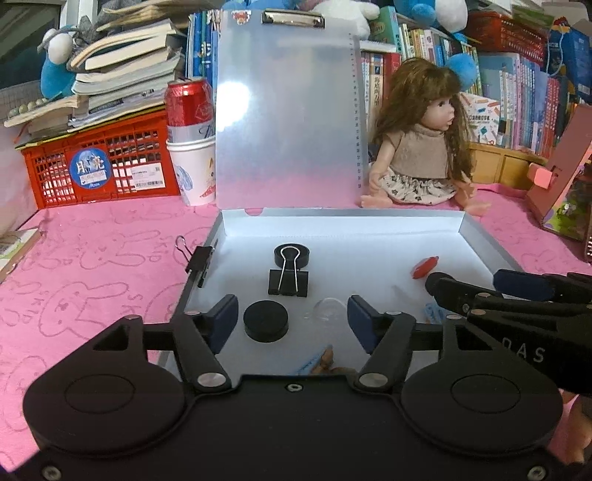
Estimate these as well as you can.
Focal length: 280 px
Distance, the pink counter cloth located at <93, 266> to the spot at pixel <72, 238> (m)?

approx 0.108m

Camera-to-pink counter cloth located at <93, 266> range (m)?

0.258m, roughly.

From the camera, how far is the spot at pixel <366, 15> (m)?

Depth: 0.390m.

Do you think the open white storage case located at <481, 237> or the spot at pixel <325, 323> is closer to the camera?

Pretty sure it's the spot at pixel <325, 323>.

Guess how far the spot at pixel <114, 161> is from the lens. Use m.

I'd estimate 0.396m.

